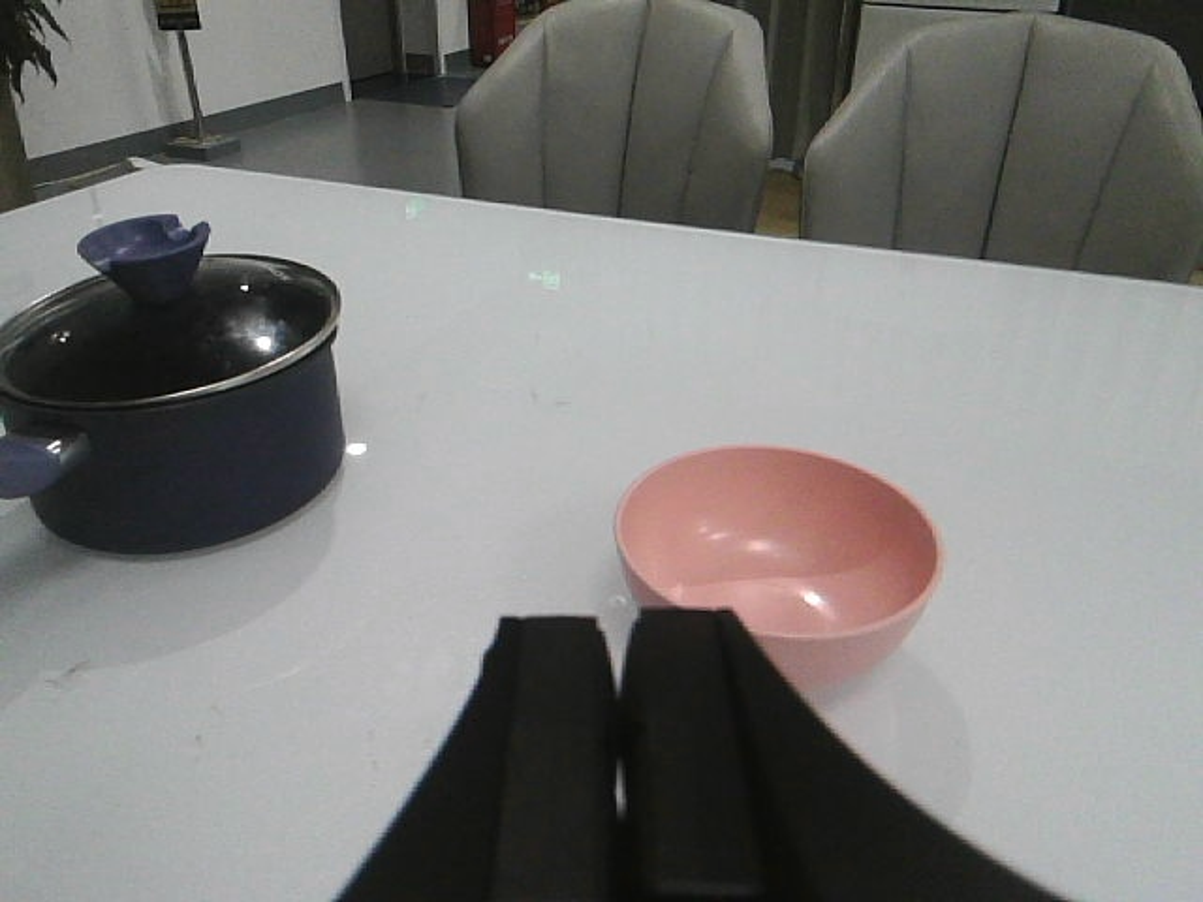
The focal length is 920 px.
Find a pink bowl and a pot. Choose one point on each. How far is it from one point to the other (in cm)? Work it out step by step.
Pink bowl: pixel (786, 536), depth ≈ 44.4 cm
Pot: pixel (173, 418), depth ≈ 42.2 cm
Difference in the image plane ≈ 28.8 cm
Depth difference = 44.4 - 42.2 = 2.2 cm
Total distance = sqrt(difference in the image plane^2 + depth difference^2) = sqrt(28.8^2 + 2.2^2) = 28.9 cm
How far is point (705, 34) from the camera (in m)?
1.33
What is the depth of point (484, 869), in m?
0.07
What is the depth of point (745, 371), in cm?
65.3
